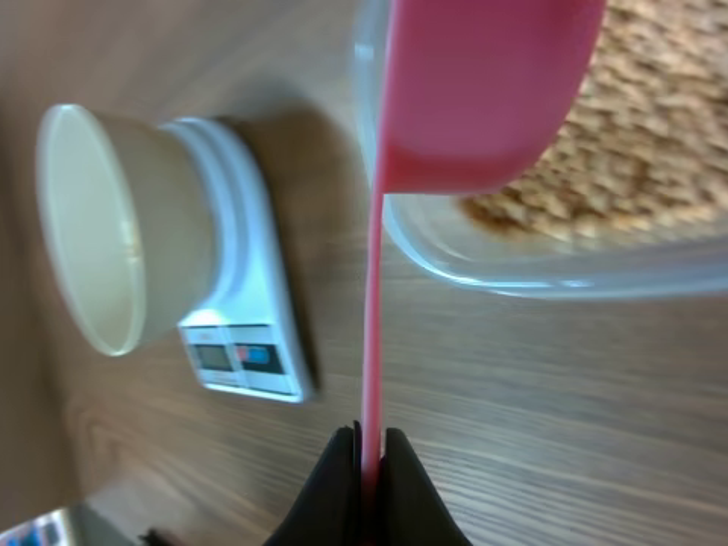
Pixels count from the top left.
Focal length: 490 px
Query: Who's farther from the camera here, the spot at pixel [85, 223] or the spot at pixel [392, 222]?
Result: Of the pair the spot at pixel [85, 223] and the spot at pixel [392, 222], the one farther out is the spot at pixel [85, 223].
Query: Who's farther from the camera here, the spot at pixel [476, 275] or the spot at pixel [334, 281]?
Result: Of the pair the spot at pixel [476, 275] and the spot at pixel [334, 281], the one farther out is the spot at pixel [334, 281].
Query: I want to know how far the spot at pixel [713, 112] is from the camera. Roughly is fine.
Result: The camera sees the spot at pixel [713, 112] at a depth of 141 mm.
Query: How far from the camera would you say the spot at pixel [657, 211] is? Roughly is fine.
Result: The distance from the camera to the spot at pixel [657, 211] is 148 mm.
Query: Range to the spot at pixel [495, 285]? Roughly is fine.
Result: From the lens, the spot at pixel [495, 285] is about 153 mm away.
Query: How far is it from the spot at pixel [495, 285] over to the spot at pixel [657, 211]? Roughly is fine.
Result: The direct distance between the spot at pixel [495, 285] and the spot at pixel [657, 211] works out to 54 mm.
